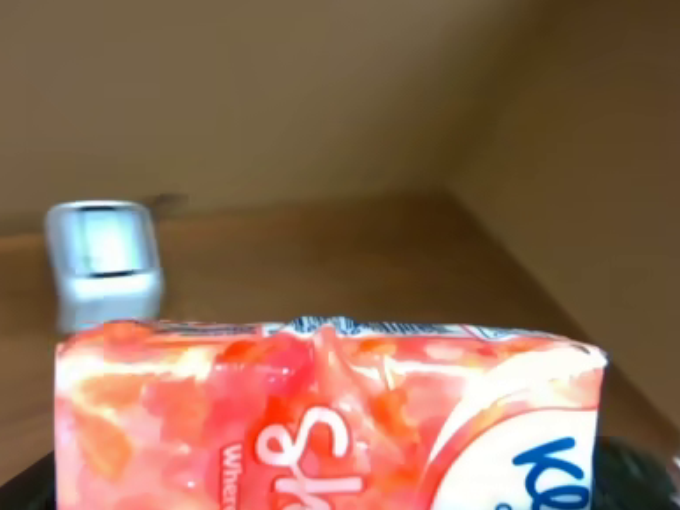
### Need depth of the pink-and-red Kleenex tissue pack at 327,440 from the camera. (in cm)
7.3 centimetres

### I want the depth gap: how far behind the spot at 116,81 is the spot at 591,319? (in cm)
42.1 centimetres

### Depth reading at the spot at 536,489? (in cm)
7.5 centimetres

